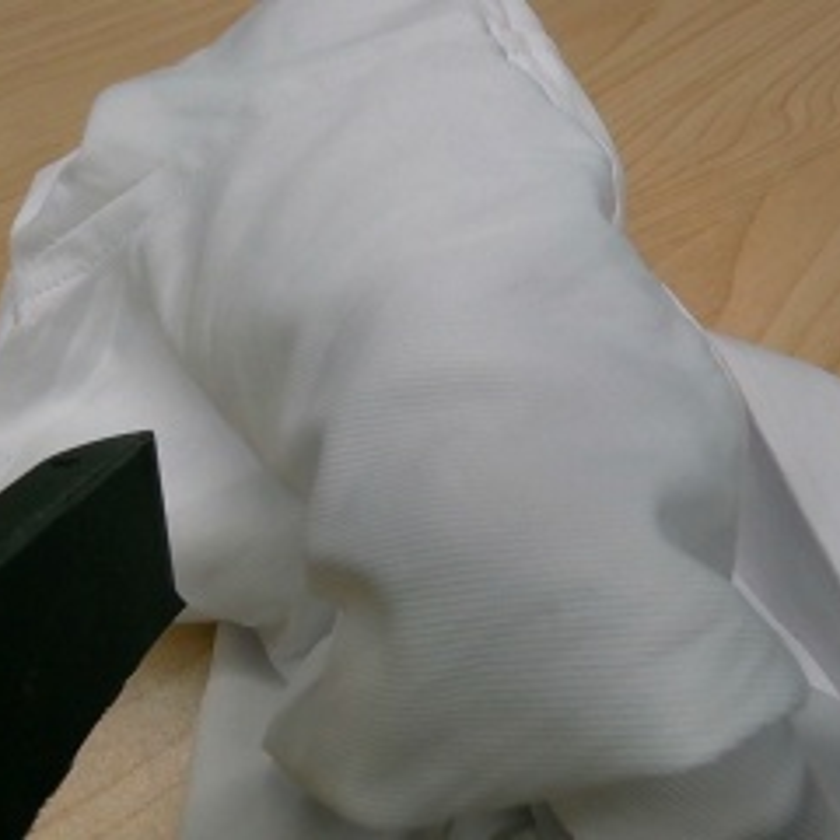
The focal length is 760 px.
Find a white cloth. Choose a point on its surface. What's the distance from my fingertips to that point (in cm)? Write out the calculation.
Where the fingertips would meet: at (509, 471), depth ≈ 11.4 cm
White cloth: at (334, 288), depth ≈ 9.6 cm
Ahead = object depth − fingertip depth = 9.6 − 11.4 = -1.8 cm
Right of the fingertips ≈ -2.4 cm
Down from the fingertips ≈ -2.4 cm
Distance = √(ahead² + right² + down²) = √((-1.8)² + (-2.4)² + (-2.4)²) = 3.8 cm
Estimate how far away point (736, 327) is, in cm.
19.7
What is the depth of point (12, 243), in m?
0.147
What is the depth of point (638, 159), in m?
0.236
